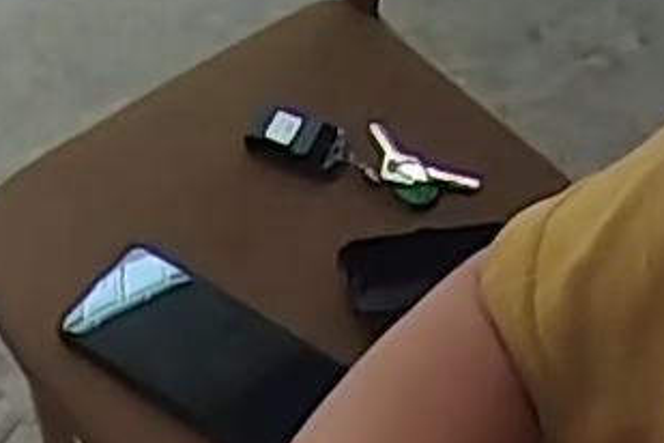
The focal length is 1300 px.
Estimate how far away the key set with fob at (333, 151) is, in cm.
82.5
